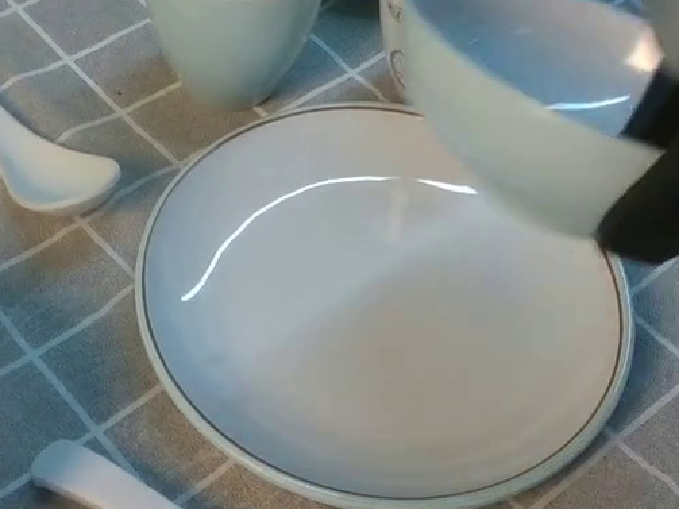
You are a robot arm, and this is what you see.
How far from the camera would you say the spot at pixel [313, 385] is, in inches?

I'd say 17.0 in.

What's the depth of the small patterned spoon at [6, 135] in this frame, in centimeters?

Roughly 48.3 cm.

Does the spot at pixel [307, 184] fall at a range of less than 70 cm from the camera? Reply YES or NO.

YES

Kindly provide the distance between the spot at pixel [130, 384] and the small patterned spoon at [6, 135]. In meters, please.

About 0.122 m apart.

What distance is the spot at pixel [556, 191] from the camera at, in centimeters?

Roughly 32.2 cm from the viewpoint.

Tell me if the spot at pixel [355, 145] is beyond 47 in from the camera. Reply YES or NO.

NO

